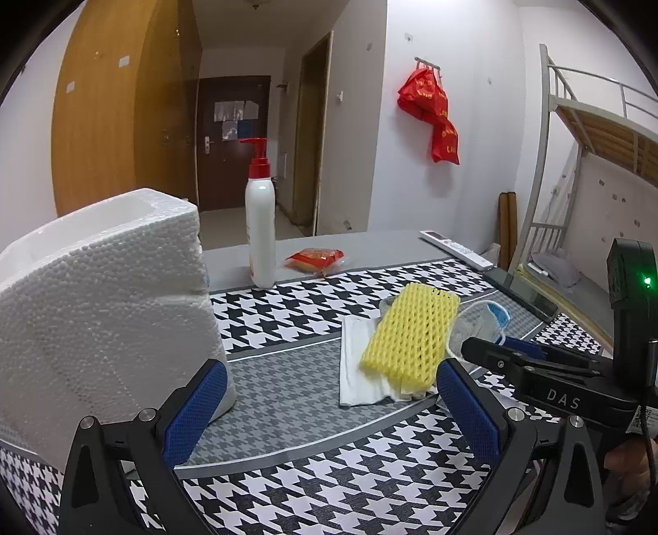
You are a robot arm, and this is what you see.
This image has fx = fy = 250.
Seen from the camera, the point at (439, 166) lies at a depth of 140 centimetres.
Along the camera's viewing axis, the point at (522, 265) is 120 centimetres out.
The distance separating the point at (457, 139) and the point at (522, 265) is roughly 87 centimetres.
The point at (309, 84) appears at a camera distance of 204 centimetres.
